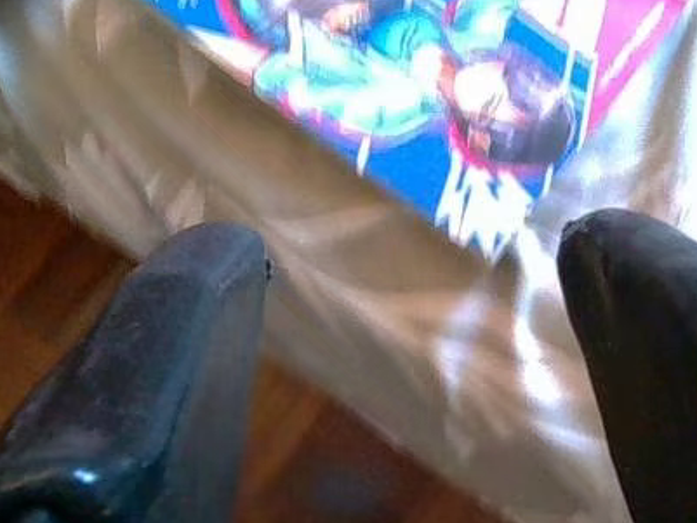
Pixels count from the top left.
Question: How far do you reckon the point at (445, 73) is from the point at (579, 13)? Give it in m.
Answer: 0.061

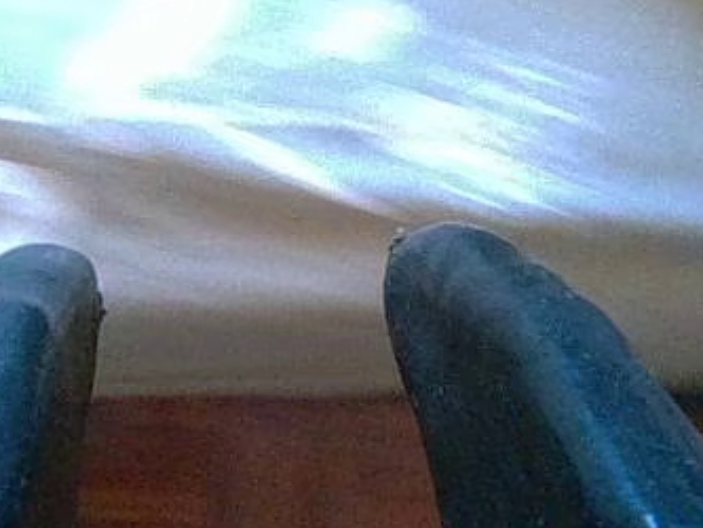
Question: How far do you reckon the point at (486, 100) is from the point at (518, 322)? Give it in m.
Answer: 0.208

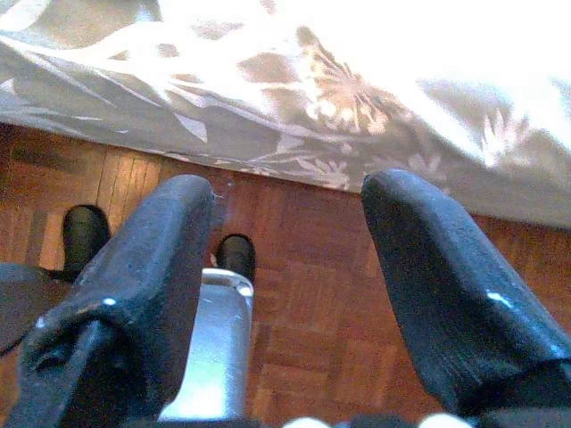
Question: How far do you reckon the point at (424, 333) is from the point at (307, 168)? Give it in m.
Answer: 0.377

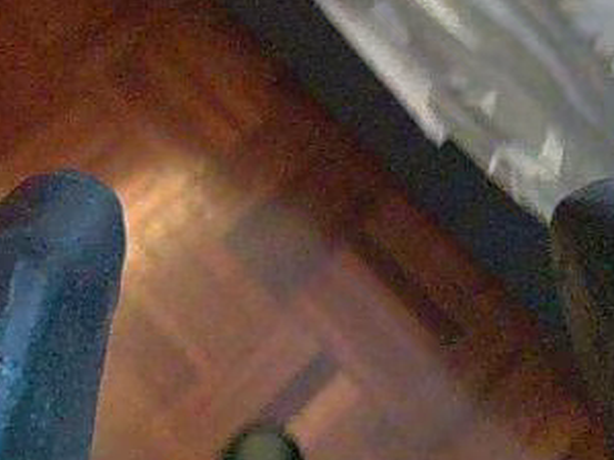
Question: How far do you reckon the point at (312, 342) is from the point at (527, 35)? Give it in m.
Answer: 0.342

